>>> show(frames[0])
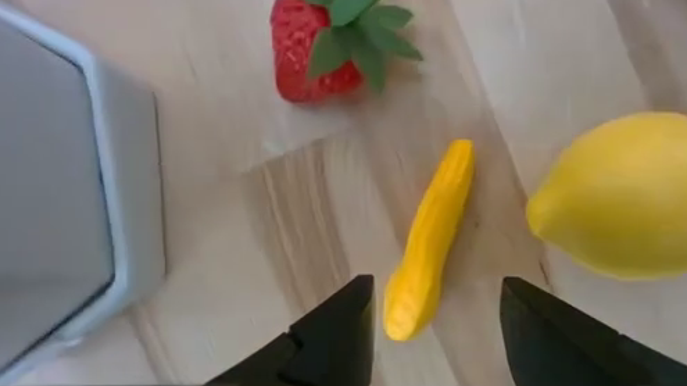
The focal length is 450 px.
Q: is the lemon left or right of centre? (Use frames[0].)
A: Right.
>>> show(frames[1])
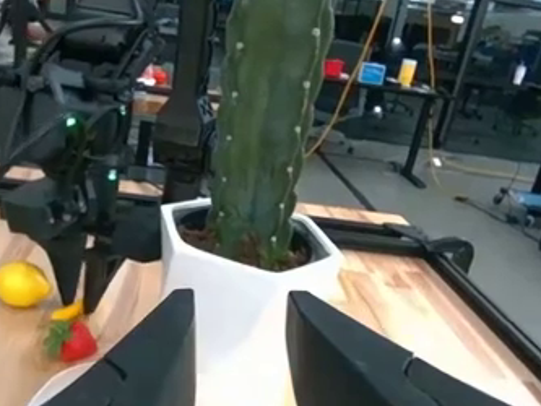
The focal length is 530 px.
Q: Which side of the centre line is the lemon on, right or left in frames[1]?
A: Left.
